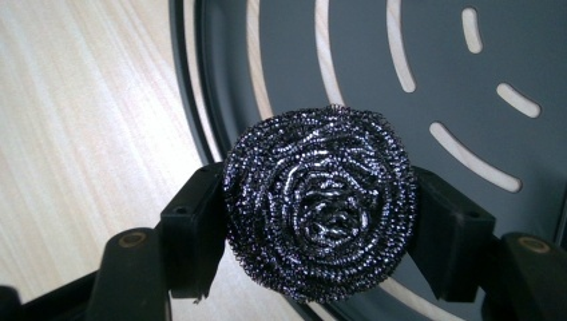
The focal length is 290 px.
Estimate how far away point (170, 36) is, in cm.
17.6
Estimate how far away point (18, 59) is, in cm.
18.7
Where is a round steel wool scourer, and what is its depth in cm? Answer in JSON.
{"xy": [320, 183], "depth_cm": 6.6}
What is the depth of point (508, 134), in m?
0.155
